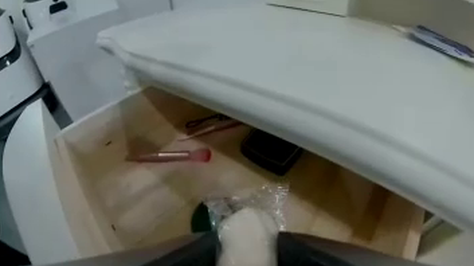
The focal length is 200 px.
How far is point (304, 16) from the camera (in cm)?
28.2
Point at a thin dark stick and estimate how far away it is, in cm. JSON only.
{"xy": [207, 122], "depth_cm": 29.5}
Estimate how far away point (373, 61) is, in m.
0.151
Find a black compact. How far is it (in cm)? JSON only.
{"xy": [273, 152], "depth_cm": 23.4}
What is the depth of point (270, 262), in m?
0.093
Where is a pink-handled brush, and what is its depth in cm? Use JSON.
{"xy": [169, 157], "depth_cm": 24.8}
